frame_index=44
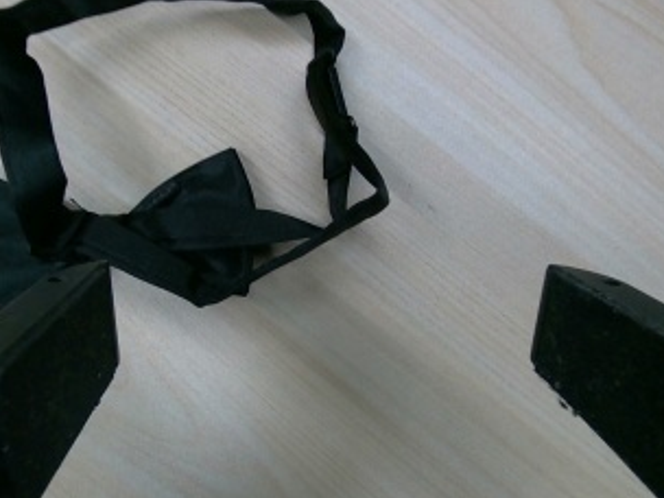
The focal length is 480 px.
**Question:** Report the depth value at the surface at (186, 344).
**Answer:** About 15.9 cm

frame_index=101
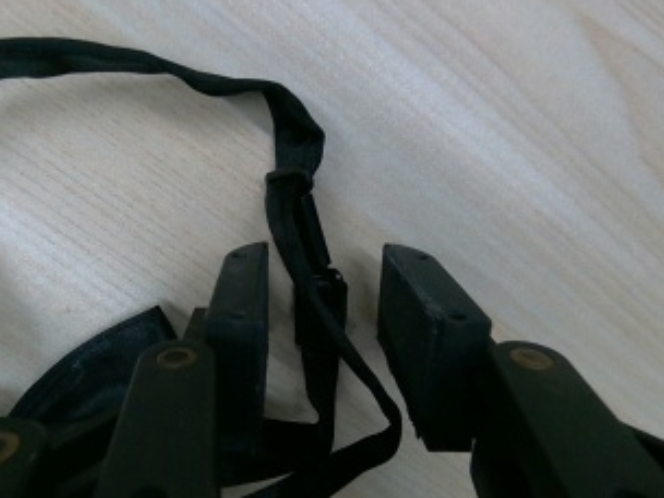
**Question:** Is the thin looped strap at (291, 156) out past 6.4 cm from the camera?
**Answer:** Yes

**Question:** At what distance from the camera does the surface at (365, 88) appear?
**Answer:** About 11.4 cm

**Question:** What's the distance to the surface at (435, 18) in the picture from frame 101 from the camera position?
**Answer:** About 11.6 cm

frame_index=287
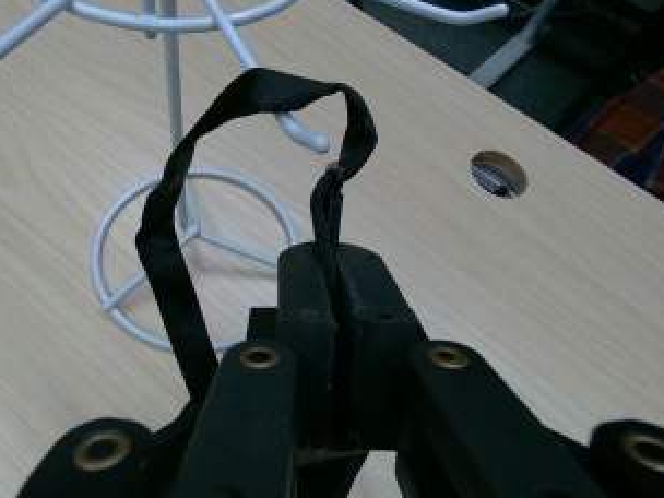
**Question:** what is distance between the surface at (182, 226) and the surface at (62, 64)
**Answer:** About 18.6 cm

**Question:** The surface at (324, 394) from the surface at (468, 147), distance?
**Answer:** About 37.2 cm

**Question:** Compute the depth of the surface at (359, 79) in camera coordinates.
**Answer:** About 42.9 cm

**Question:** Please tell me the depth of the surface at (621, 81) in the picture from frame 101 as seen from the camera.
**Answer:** About 12.6 cm

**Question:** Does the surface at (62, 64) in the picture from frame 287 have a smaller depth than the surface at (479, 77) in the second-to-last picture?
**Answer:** No

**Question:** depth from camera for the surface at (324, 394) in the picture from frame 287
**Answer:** About 8.1 cm

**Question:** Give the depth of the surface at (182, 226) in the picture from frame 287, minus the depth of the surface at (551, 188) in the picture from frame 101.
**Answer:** 19.0 cm

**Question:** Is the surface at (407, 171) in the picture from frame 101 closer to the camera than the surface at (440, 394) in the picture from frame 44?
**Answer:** Yes

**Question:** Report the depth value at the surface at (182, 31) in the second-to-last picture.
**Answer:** About 10.5 cm

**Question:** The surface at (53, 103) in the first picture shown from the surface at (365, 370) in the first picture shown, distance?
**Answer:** About 14.4 cm

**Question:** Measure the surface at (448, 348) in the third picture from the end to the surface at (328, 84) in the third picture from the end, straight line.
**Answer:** About 9.8 cm

